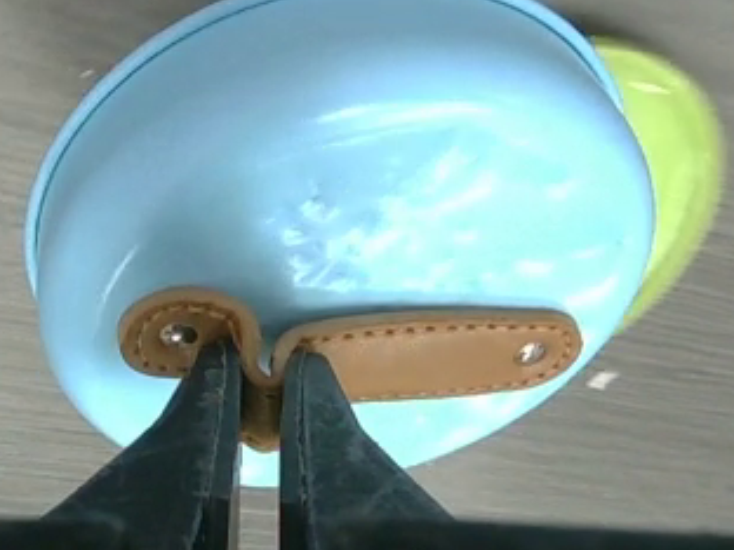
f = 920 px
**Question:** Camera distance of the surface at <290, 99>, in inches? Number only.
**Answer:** 4.8

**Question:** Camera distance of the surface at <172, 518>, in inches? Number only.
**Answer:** 3.1

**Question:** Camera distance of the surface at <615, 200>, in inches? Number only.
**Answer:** 5.8

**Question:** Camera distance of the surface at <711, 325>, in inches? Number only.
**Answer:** 14.1

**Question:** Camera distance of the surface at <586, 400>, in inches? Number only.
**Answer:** 14.3

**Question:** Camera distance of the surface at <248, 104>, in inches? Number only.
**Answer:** 4.8

